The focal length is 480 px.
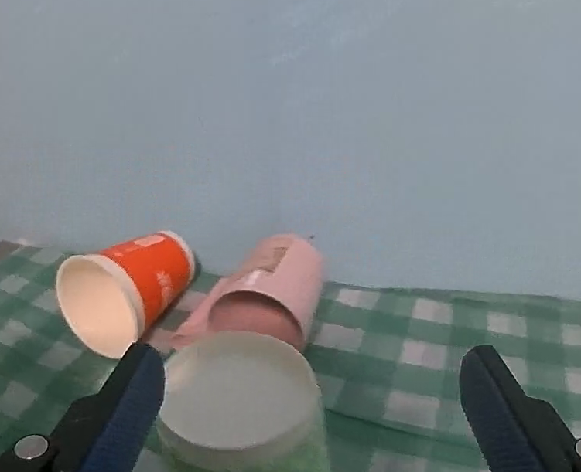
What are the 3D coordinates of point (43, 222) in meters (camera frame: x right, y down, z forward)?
(-0.300, -0.016, 0.526)

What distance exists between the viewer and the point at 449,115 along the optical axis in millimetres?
356

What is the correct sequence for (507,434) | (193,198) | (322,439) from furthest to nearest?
(193,198) > (322,439) > (507,434)

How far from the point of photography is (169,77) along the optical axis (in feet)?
1.320

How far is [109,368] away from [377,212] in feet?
0.856

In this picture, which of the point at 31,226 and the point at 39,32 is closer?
the point at 39,32

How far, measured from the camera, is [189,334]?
362 millimetres

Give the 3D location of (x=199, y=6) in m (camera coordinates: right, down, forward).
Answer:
(-0.079, -0.193, 0.366)

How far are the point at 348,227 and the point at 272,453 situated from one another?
29.7 centimetres

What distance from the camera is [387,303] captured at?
424 mm

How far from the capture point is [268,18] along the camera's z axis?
14.07 inches

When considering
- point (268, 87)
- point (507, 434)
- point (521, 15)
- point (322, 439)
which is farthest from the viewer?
point (268, 87)

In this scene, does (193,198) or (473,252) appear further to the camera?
(193,198)

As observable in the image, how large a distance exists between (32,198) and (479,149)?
489 mm

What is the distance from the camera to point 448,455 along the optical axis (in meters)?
0.272

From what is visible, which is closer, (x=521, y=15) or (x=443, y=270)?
(x=521, y=15)

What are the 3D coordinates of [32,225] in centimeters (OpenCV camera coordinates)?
(-32.1, -1.2, 53.4)

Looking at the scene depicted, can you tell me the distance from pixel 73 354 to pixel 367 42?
349 millimetres

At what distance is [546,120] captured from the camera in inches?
13.19

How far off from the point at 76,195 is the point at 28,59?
0.529 feet

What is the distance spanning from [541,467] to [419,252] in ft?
1.186

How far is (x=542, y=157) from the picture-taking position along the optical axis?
349 mm

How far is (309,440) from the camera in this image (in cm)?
15.5
